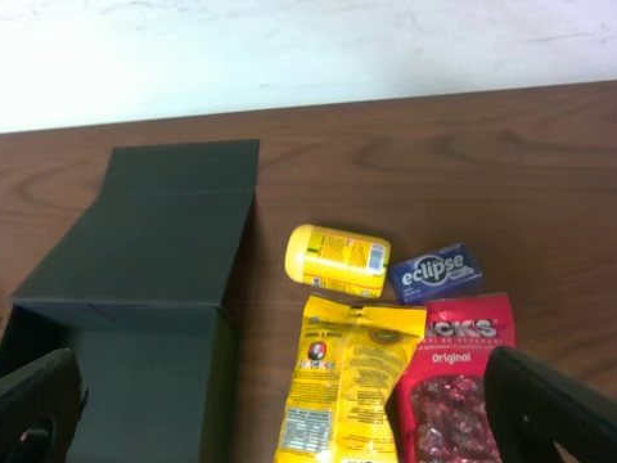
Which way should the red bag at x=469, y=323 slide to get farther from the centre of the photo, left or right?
right
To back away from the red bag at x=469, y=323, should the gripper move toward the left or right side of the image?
left
